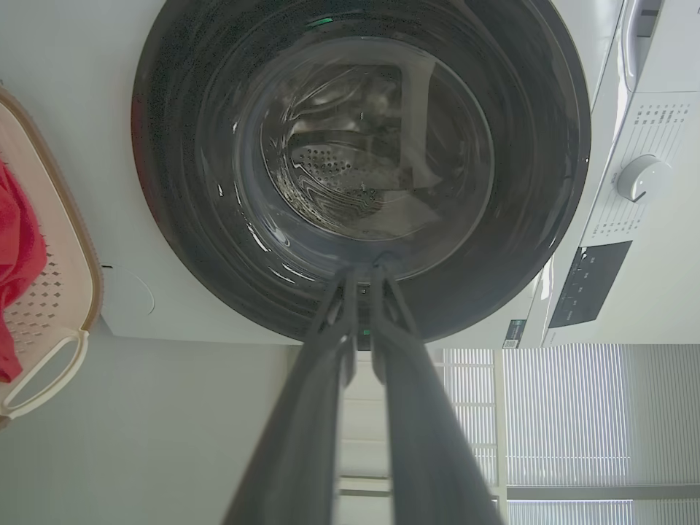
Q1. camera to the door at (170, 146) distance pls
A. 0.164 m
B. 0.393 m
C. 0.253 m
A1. B. 0.393 m

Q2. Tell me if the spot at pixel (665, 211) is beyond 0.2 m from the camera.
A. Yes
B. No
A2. A. Yes

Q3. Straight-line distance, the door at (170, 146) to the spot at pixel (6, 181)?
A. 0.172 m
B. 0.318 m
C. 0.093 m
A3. A. 0.172 m

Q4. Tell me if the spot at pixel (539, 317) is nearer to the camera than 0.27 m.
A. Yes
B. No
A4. B. No

